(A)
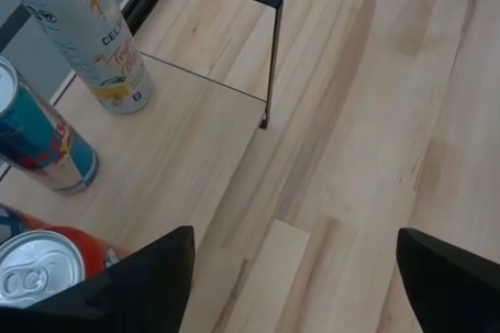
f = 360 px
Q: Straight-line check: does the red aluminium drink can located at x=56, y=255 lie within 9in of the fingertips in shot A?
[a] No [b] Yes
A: b
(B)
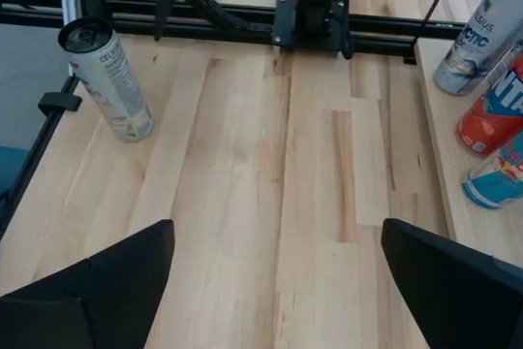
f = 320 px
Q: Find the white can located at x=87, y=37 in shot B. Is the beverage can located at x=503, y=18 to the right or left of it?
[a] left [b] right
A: b
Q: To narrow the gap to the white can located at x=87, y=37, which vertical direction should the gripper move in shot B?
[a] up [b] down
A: a
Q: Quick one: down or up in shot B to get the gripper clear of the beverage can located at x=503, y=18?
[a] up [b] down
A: b
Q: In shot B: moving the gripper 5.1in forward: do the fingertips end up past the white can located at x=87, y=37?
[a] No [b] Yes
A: a
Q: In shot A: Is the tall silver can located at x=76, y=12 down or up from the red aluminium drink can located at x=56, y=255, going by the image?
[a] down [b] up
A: b
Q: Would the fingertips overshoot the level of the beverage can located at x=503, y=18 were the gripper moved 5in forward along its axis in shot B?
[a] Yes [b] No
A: b
